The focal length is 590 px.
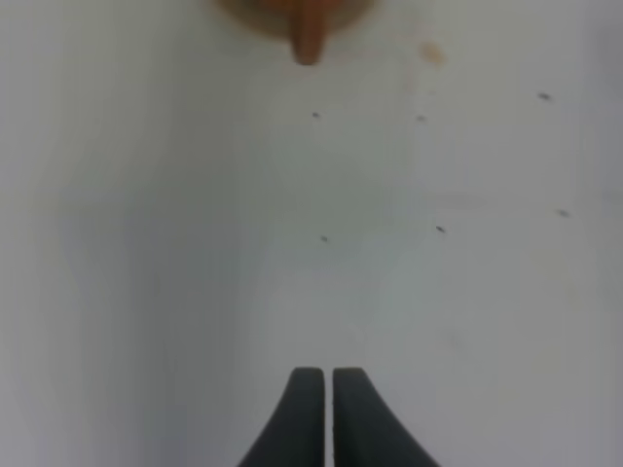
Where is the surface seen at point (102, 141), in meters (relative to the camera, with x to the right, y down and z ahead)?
(-0.107, -0.047, 0.308)

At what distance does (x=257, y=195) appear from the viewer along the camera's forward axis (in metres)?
0.314

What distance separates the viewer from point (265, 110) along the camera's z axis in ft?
1.027

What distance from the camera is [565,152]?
1.070 feet

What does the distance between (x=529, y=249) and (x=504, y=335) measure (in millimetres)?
49

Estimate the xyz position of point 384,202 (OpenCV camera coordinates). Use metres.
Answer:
(0.041, -0.016, 0.319)

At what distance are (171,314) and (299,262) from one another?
72mm

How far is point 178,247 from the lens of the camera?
0.311m

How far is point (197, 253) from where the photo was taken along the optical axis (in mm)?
311

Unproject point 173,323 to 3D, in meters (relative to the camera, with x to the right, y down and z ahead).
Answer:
(-0.071, 0.048, 0.311)

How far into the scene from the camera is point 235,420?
1.028ft

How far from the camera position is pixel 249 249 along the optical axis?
31.3cm

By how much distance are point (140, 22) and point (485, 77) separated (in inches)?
7.27

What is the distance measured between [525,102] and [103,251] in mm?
239

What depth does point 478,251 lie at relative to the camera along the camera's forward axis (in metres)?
0.323

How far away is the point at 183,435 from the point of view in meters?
0.311

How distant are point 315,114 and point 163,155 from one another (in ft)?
0.273

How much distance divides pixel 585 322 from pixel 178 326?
220 millimetres
